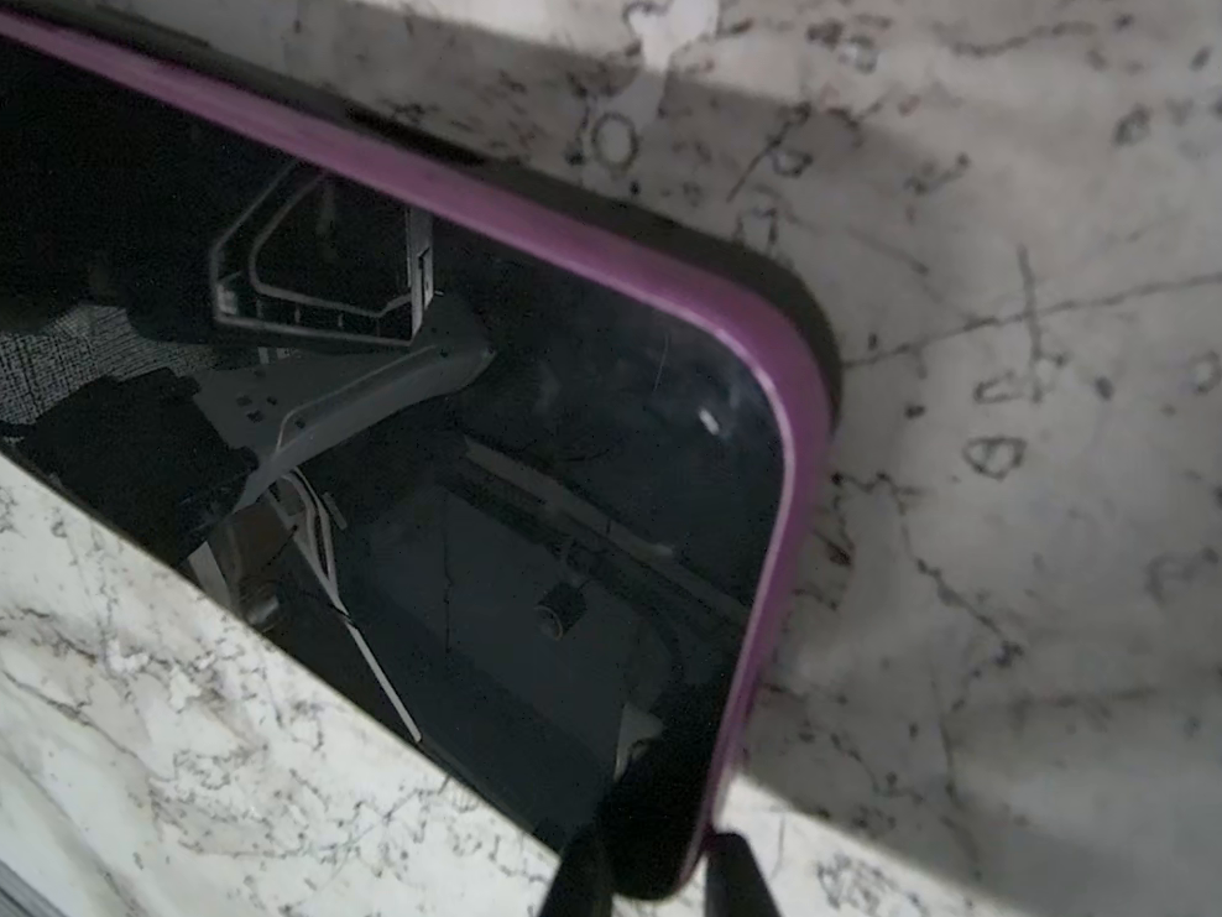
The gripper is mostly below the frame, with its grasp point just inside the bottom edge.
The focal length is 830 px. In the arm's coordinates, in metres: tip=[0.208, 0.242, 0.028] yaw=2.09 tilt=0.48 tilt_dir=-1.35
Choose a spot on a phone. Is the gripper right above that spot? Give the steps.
Phone: at (448, 407)
Where the gripper would land: (663, 855)
Gap right in the image: about -0.026 m
Gap up in the image: about 0.048 m
Image right, in the arm's axes = (cos(yaw), sin(yaw)) = (cos(2.09), sin(2.09)) = (-0.496, 0.868)
Image up, in the arm's axes = (-sin(yaw), cos(yaw)) = (-0.868, -0.496)
Move = gap right * image right + gap up * image up = -0.026 * (-0.496, 0.868) + 0.048 * (-0.868, -0.496) = (-0.029, -0.046) m
Goal = tip + move = (0.208, 0.242) + (-0.029, -0.046) = (0.179, 0.196) m
Distance to move = sqrt((-0.029)^2 + (-0.046)^2) = 0.054 m
Lined up (within 0.02 m)? 0.054 >= 0.02, so no
